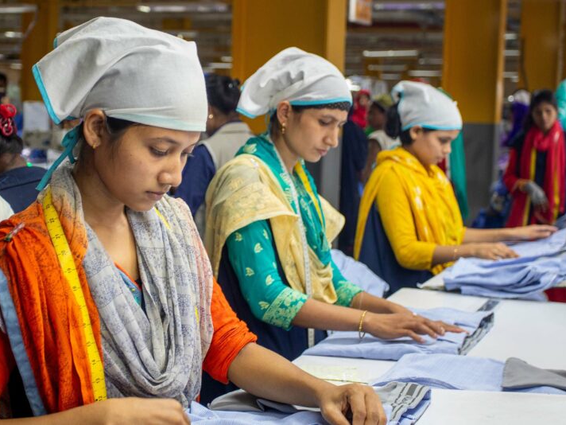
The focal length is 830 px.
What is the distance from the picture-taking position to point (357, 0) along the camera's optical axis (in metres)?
5.49

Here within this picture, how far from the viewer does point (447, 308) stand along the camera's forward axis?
8.30 feet

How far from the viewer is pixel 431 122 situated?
11.5 ft

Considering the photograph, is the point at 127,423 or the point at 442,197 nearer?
the point at 127,423

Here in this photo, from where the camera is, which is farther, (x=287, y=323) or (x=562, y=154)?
(x=562, y=154)

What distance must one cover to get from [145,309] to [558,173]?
5.05 metres

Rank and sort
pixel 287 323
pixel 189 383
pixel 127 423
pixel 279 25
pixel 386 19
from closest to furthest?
pixel 127 423, pixel 189 383, pixel 287 323, pixel 279 25, pixel 386 19

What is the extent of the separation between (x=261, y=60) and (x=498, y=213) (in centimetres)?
224

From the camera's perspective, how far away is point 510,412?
1.57 metres

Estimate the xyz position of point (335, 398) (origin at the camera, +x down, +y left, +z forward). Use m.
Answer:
(0.33, -0.09, 1.48)

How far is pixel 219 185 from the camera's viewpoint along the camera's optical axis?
2.44 meters

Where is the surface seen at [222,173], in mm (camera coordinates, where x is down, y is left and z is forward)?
(-113, 176, 2443)

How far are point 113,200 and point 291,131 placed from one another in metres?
1.11

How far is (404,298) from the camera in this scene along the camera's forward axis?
280 centimetres

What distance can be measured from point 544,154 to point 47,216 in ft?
17.0

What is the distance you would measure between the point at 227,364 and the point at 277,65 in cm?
122

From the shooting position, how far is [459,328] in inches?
89.6

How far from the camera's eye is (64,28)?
15875 millimetres

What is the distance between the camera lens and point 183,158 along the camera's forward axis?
4.81 feet

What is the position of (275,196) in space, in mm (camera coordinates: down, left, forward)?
(-47, 22, 2396)

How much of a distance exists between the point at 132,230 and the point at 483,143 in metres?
7.32

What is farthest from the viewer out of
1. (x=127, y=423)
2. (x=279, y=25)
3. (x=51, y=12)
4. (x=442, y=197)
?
(x=51, y=12)

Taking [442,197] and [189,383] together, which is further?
[442,197]
